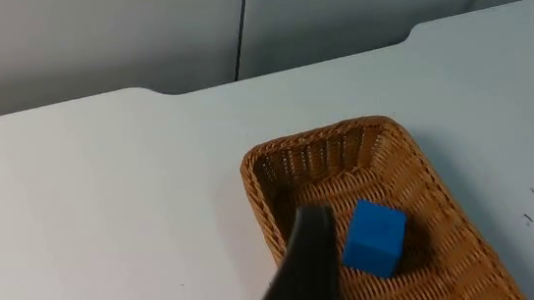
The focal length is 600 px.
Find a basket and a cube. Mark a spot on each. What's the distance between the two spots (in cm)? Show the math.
Basket: at (259, 187), depth ~ 59.5 cm
Cube: at (375, 238), depth ~ 57.2 cm
Offset in the image plane ~ 11.9 cm
Depth offset = 59.5 - 57.2 = 2.3 cm
Distance = sqrt(offset in the image plane**2 + depth offset**2) = sqrt(11.9**2 + 2.3**2) = 12.1 cm
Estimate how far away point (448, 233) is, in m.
0.606
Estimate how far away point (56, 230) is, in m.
0.611
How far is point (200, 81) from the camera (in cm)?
84.1
